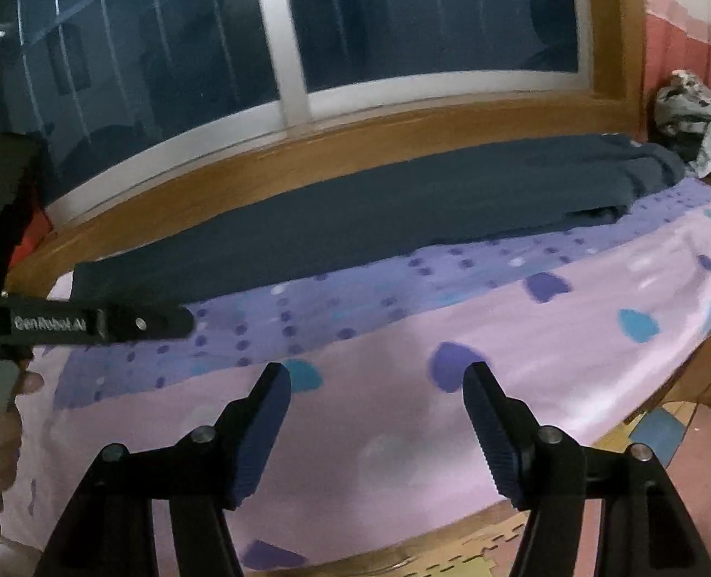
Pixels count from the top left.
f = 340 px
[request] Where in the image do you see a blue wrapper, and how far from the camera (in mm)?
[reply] Not in the image
[request] what depth is the surface at (345, 126) at
(Unit: mm) Leave out the unit.
[reply] 445
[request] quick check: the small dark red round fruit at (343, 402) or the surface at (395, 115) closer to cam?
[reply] Not found
